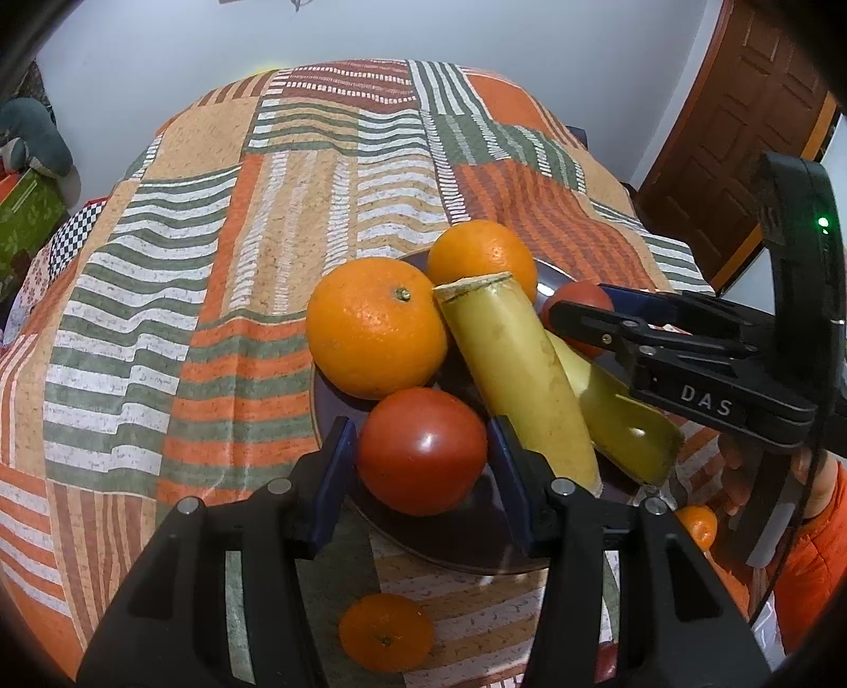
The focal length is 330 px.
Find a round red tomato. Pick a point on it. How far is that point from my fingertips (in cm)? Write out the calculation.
Where the fingertips would meet: pixel (424, 426), depth ≈ 13.1 cm
Round red tomato: pixel (422, 450), depth ≈ 9.8 cm
Ahead = object depth − fingertip depth = 9.8 − 13.1 = -3.3 cm
Right of the fingertips ≈ 0.0 cm
Down from the fingertips ≈ -0.1 cm
Straight-line distance = √(ahead² + right² + down²) = √((-3.3)² + 0.0² + (-0.1)²) = 3.3 cm
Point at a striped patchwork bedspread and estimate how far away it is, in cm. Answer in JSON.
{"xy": [212, 265], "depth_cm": 19.6}
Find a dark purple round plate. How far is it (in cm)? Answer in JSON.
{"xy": [450, 535], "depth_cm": 12.1}
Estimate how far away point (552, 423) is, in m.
0.114
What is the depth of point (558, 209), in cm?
30.0
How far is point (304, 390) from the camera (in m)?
0.157
